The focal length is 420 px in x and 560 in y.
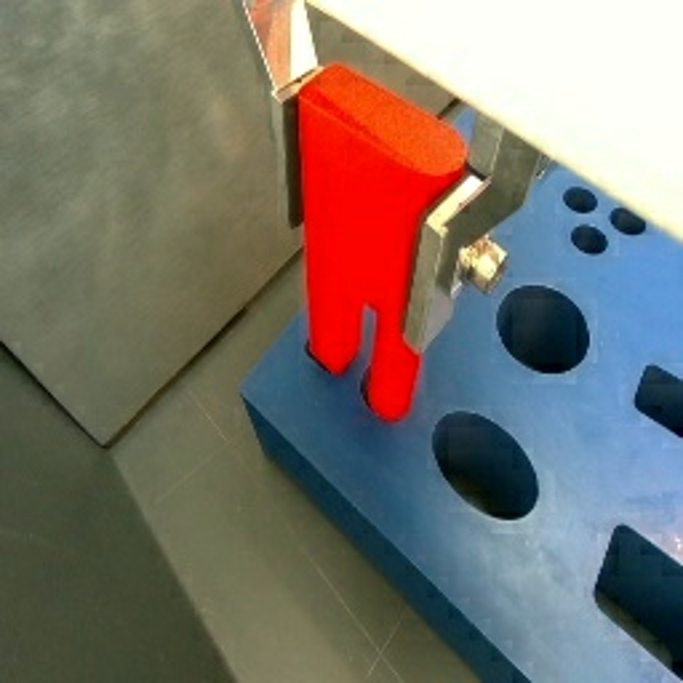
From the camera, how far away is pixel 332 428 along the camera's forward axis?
7.59 inches

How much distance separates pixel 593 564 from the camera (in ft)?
0.504

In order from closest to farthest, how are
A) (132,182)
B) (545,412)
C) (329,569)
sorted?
(545,412)
(329,569)
(132,182)

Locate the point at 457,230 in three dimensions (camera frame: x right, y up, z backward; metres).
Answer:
(0.031, 0.022, -0.106)

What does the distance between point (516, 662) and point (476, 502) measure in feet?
0.253

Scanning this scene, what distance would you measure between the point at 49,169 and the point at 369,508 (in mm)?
233

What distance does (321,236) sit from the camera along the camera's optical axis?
14.5 centimetres

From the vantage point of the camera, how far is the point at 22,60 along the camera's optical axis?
23.8cm

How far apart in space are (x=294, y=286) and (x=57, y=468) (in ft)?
0.553

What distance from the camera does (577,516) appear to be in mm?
162

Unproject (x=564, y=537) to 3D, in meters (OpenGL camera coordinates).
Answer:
(0.089, -0.056, -0.159)

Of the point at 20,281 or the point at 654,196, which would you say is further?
the point at 20,281

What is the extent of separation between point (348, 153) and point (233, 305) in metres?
0.186

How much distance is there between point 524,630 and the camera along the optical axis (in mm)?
146

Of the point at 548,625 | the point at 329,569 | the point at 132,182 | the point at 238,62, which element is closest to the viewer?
the point at 548,625

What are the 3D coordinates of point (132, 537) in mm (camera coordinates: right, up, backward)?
(-103, -74, -212)

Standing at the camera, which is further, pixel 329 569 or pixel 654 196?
pixel 329 569

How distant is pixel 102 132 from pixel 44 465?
0.154 m

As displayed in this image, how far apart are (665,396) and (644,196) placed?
17.0 cm

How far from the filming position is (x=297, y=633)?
198mm

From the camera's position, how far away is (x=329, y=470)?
0.183 metres

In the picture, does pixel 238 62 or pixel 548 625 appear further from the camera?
pixel 238 62

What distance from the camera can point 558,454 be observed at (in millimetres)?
175
